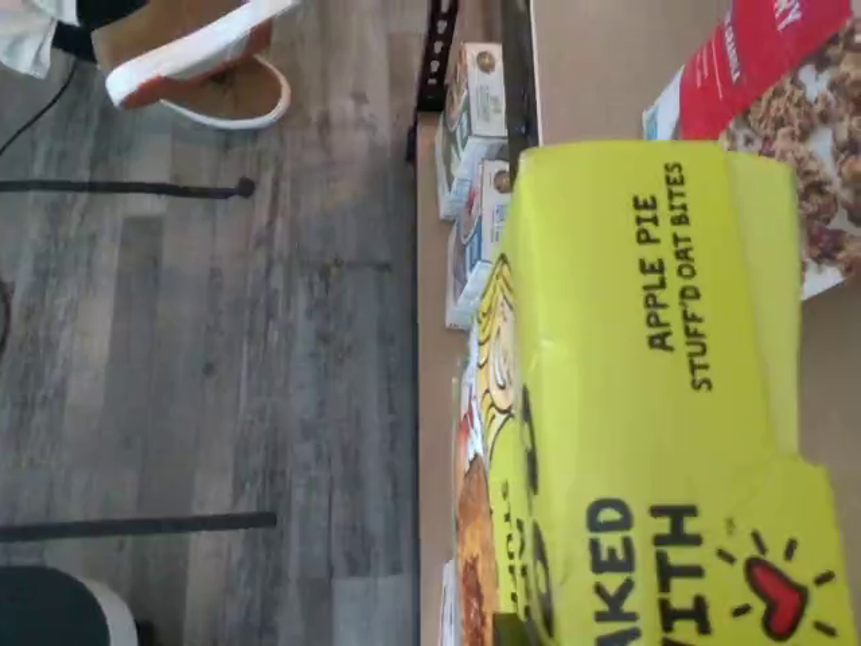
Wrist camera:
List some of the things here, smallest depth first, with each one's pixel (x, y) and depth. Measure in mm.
1. red granola bag: [780, 80], 284 mm
2. black chair: [39, 606], 644 mm
3. small white box: [475, 237], 906 mm
4. small white box: [471, 129], 925 mm
5. brown shoe: [148, 54], 1048 mm
6. brown shoe: [250, 94], 1180 mm

